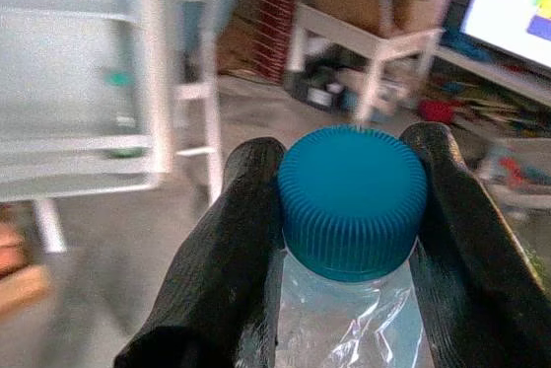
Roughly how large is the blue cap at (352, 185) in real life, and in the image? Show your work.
Real size ≈ 3.2 cm
Edges: (337, 280), (362, 129)
Apparent size = sqrt((362 - 337)^2 + (280 - 129)^2) = 153 px
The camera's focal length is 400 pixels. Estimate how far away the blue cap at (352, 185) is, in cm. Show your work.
Depth = focal length * real size / apparent size = 400 * 3.2 / 153 = 8.4 cm
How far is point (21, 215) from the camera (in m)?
0.930
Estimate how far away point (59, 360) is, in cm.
78.0
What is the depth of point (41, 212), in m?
0.873
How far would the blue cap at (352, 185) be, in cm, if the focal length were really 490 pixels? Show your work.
Depth = focal length * real size / apparent size = 490 * 3.2 / 153 = 10.2 cm
